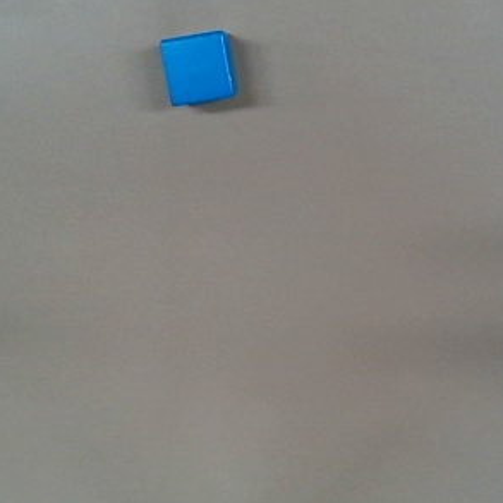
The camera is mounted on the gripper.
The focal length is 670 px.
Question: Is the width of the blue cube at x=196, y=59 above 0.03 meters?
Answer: yep

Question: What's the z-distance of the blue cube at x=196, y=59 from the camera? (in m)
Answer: approx. 0.511 meters

